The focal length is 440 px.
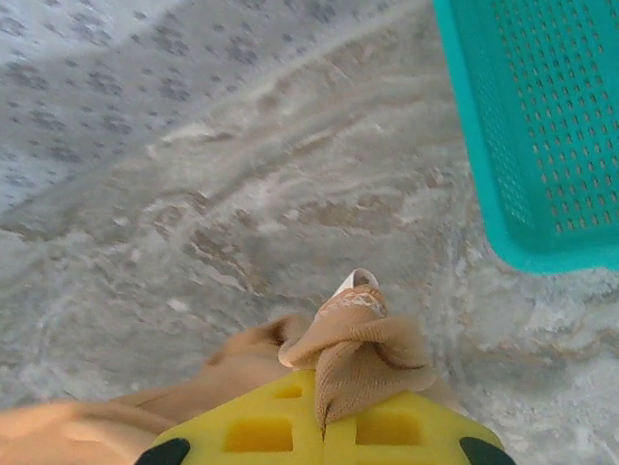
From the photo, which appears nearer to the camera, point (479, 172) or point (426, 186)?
point (479, 172)

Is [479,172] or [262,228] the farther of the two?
[262,228]

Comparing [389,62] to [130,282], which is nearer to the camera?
[389,62]

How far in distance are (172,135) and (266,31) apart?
0.674 feet

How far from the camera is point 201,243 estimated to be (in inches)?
21.74

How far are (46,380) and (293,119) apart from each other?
19.94 inches

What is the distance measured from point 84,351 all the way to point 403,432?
0.637 meters

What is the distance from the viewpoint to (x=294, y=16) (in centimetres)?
51.8

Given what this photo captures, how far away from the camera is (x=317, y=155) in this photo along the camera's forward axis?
0.501m

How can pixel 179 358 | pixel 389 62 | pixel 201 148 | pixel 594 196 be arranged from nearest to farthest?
pixel 594 196, pixel 389 62, pixel 179 358, pixel 201 148

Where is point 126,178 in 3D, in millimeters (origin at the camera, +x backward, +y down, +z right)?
(-656, -82, -273)

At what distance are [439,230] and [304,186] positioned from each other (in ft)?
0.540

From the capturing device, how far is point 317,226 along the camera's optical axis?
47.8 centimetres

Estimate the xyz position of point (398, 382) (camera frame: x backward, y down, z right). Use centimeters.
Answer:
(-7.9, 2.7, 1.6)

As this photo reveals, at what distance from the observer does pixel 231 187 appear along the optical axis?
552 millimetres

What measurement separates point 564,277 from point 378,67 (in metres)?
0.296

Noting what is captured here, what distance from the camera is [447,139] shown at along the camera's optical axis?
0.431 meters

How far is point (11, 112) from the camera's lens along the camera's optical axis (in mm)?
586

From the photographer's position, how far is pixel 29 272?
714 millimetres

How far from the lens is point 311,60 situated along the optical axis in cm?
54.2

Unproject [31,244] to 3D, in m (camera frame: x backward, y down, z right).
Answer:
(-0.731, 0.019, -0.463)

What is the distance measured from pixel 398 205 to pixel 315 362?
0.368 meters

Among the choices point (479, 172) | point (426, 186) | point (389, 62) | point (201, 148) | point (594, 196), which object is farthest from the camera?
point (201, 148)
